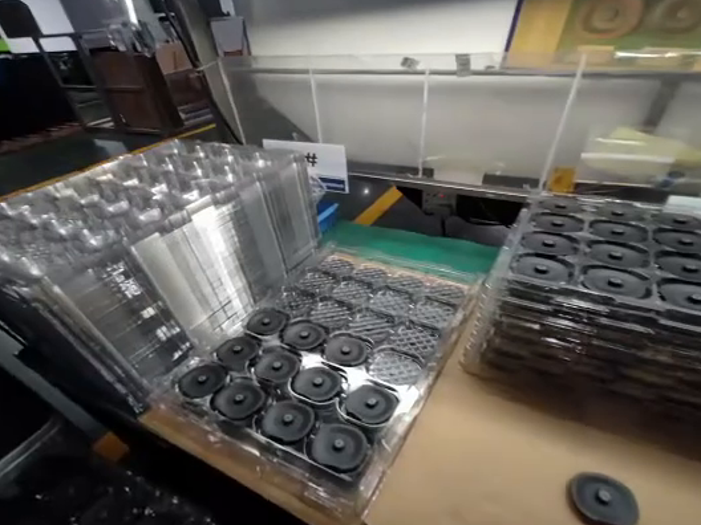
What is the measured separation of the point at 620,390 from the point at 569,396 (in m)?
0.057

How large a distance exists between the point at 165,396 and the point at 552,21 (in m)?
0.870

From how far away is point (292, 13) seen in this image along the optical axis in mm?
765

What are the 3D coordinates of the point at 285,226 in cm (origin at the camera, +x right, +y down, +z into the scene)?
(-11.3, -8.3, 72.3)

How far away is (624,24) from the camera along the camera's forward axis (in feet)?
1.833

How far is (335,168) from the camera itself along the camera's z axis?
0.892 meters

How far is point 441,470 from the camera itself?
20.05 inches

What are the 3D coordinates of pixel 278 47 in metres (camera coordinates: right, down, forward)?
(-0.138, -0.546, 0.768)

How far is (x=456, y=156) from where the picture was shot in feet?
2.583

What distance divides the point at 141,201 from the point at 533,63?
2.097ft

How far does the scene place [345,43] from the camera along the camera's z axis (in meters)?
0.714

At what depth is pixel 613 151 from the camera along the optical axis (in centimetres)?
66.0

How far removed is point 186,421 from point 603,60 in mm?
848

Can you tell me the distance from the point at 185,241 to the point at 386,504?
456 mm

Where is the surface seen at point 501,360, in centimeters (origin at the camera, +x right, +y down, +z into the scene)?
(20.8, 17.8, 62.2)

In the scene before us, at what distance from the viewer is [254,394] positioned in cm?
56.6

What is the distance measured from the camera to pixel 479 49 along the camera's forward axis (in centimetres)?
62.9
